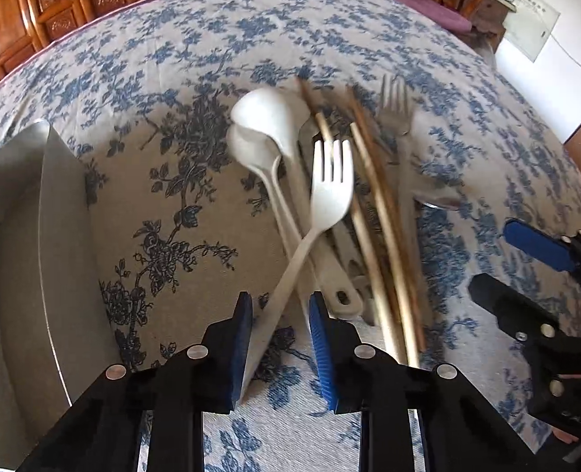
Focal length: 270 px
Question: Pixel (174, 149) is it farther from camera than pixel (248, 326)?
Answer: yep

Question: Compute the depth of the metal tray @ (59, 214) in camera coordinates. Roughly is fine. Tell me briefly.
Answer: From the lens, the metal tray @ (59, 214) is about 4 inches away.

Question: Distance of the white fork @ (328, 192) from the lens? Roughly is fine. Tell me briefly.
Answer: In this image, the depth of the white fork @ (328, 192) is roughly 6 inches.

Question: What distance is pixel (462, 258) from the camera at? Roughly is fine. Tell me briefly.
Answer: Relative to the camera, pixel (462, 258) sits at a depth of 6 inches.

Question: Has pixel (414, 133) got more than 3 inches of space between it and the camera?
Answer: yep

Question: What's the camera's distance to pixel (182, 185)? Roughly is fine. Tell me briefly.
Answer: Measured from the camera, pixel (182, 185) is 6 inches away.

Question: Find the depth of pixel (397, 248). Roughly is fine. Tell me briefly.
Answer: From the viewpoint of this photo, pixel (397, 248) is 6 inches away.

